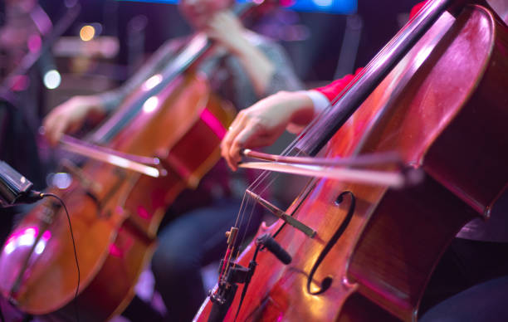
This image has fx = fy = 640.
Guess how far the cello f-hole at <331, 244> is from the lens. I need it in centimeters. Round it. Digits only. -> 80
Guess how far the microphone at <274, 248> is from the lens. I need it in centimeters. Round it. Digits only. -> 80
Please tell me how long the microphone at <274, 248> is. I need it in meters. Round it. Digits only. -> 0.05
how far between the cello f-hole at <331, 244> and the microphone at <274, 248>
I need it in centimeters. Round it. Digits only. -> 7
